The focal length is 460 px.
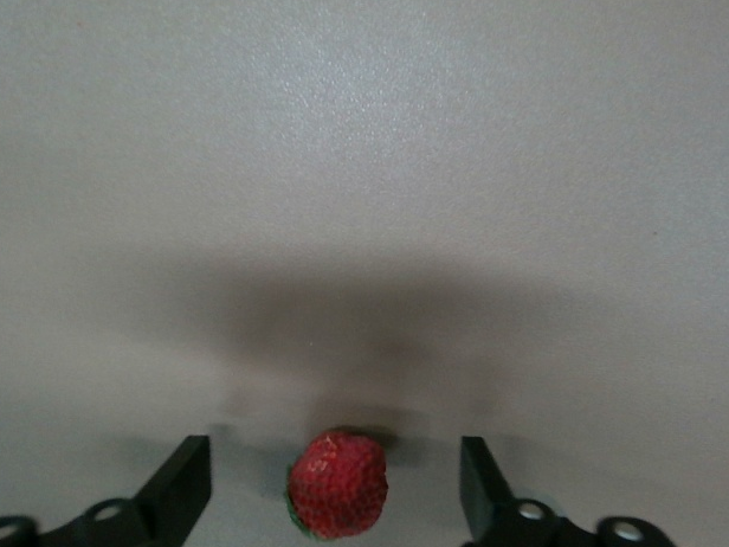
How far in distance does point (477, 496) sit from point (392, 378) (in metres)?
0.044

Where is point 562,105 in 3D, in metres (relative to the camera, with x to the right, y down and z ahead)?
(0.060, -0.051, 0.139)

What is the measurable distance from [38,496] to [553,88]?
221 millimetres

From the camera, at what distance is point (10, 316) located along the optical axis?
5.94 inches

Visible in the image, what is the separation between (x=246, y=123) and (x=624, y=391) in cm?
15.2

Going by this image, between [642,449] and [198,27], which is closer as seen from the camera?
[198,27]

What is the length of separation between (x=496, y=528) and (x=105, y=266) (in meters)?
0.136

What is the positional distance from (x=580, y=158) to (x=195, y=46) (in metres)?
0.122

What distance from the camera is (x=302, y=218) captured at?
5.71 inches

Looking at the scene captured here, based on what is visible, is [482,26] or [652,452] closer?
[482,26]

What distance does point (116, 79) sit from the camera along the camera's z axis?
13.8cm

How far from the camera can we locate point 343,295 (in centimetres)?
14.9

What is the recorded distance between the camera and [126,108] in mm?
140

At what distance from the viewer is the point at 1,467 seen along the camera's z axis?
160mm

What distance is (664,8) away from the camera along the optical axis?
13.4 centimetres

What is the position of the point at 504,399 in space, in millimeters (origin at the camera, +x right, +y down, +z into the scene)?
(48, 43, 155)

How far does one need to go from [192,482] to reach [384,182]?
0.353 feet

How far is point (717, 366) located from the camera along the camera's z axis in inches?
6.01

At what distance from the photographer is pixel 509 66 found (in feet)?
0.450

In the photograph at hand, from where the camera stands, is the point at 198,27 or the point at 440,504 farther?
the point at 440,504

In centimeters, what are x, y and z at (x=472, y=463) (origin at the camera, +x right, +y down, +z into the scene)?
(3.1, 5.5, 13.2)
